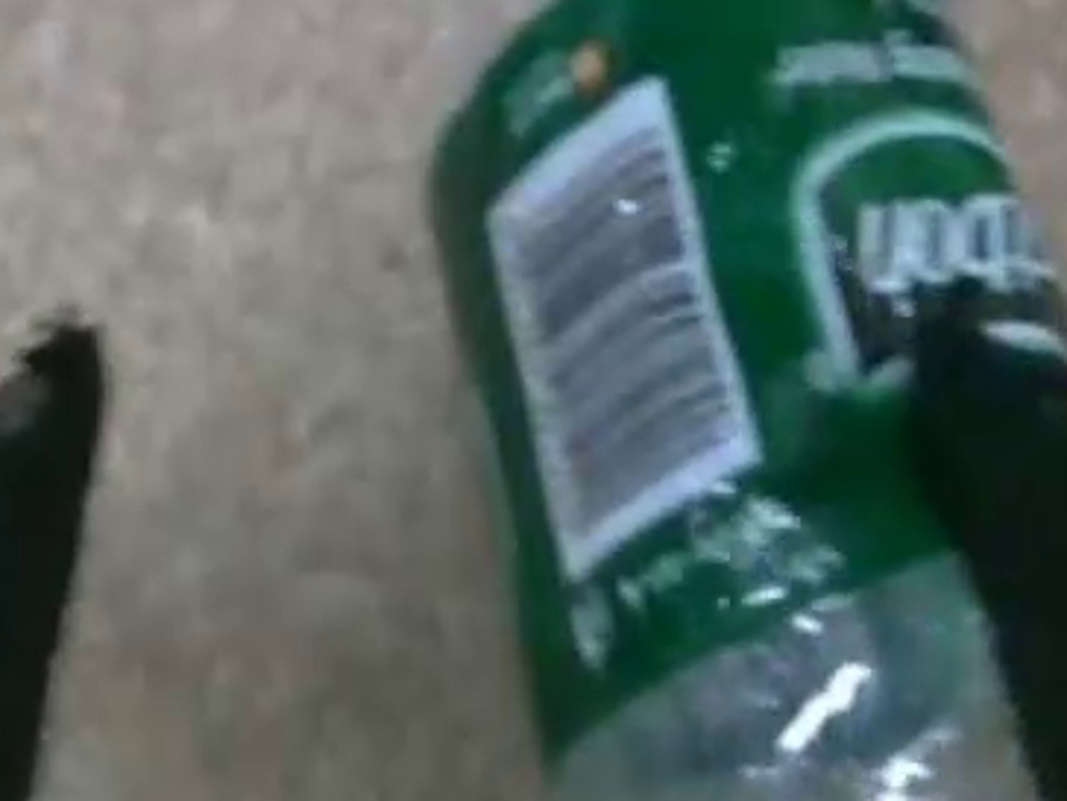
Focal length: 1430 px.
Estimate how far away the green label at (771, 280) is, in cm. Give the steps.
Physical span ≈ 4.5 cm
Endpoints: (478, 392), (1012, 189)
Span in pixels = √((1012 − 478)² + (392 − 189)²) = 571 px
Depth = focal length × physical span ÷ span in pixels = 1430 × 4.5 ÷ 571 = 11.3 cm
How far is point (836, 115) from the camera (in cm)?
11.2
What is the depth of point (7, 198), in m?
0.184
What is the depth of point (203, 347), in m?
0.177
